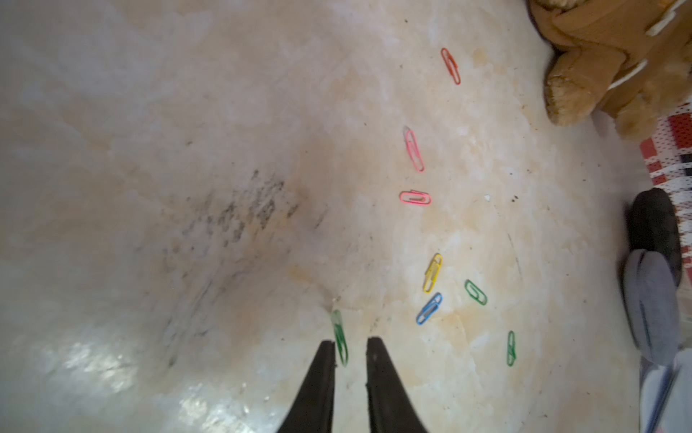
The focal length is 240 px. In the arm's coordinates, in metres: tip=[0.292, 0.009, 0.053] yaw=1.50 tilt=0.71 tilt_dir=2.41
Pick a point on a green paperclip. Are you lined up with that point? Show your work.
Green paperclip: pixel (337, 322)
Where the gripper would land if lowered straight down: (311, 317)
Gap right in the picture ≈ 0.016 m
Gap up in the picture ≈ -0.005 m
Picture right, in the arm's axes = (cos(yaw), sin(yaw)) = (cos(1.50), sin(1.50)) = (0.071, 0.997)
Picture up, in the arm's axes = (-sin(yaw), cos(yaw)) = (-0.997, 0.071)
Move = gap right * picture right + gap up * picture up = 0.016 * (0.071, 0.997) + (-0.005) * (-0.997, 0.071) = (0.006, 0.016) m
Target = tip + move = (0.292, 0.009) + (0.006, 0.016) = (0.298, 0.025) m
Distance to move = sqrt(0.006^2 + 0.016^2) = 0.017 m
Lined up (within 0.02 m)? 0.017 < 0.02, so yes
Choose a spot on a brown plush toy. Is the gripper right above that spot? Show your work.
Brown plush toy: pixel (621, 69)
Where the gripper would land if lowered straight down: (311, 317)
Gap right in the picture ≈ 0.292 m
Gap up in the picture ≈ 0.190 m
Picture right, in the arm's axes = (cos(yaw), sin(yaw)) = (cos(1.50), sin(1.50)) = (0.071, 0.997)
Picture up, in the arm's axes = (-sin(yaw), cos(yaw)) = (-0.997, 0.071)
Move = gap right * picture right + gap up * picture up = 0.292 * (0.071, 0.997) + 0.190 * (-0.997, 0.071) = (-0.169, 0.305) m
Target = tip + move = (0.292, 0.009) + (-0.169, 0.305) = (0.123, 0.314) m
Distance to move = sqrt((-0.169)^2 + 0.305^2) = 0.349 m
Lined up (within 0.02 m)? 0.349 >= 0.02, so no
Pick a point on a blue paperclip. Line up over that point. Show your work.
Blue paperclip: pixel (431, 307)
Where the gripper would land if lowered straight down: (311, 317)
Gap right in the picture ≈ 0.089 m
Gap up in the picture ≈ -0.006 m, after correcting for the viewing angle (in raw pixels, the point is above the landing spot)
Picture right, in the arm's axes = (cos(yaw), sin(yaw)) = (cos(1.50), sin(1.50)) = (0.071, 0.997)
Picture up, in the arm's axes = (-sin(yaw), cos(yaw)) = (-0.997, 0.071)
Move = gap right * picture right + gap up * picture up = 0.089 * (0.071, 0.997) + (-0.006) * (-0.997, 0.071) = (0.012, 0.088) m
Target = tip + move = (0.292, 0.009) + (0.012, 0.088) = (0.304, 0.097) m
Distance to move = sqrt(0.012^2 + 0.088^2) = 0.089 m
Lined up already (within 0.02 m)? 0.089 >= 0.02, so no
